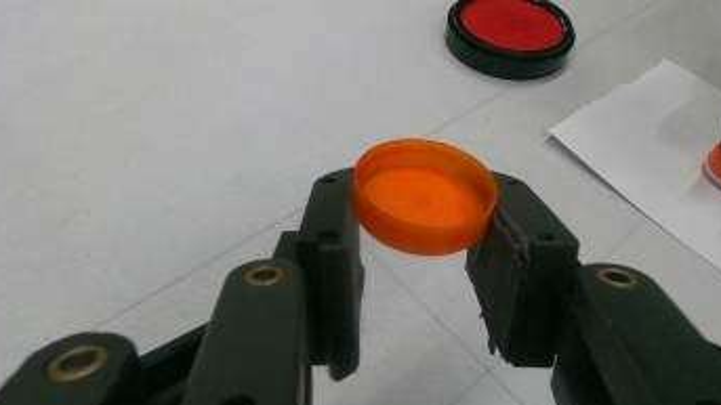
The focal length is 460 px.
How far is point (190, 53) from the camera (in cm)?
23.2
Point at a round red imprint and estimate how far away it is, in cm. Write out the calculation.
Location: (509, 24)
Endpoints: (465, 25), (560, 25)
Apparent span = 560 - 465 = 95 px
Actual span ≈ 5.3 cm
Depth = focal length * actual span / apparent span = 460 * 5.3 / 95 = 25.7 cm
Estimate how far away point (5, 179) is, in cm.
17.8
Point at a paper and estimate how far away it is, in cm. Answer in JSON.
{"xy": [642, 133], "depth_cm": 21.9}
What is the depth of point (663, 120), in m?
0.225
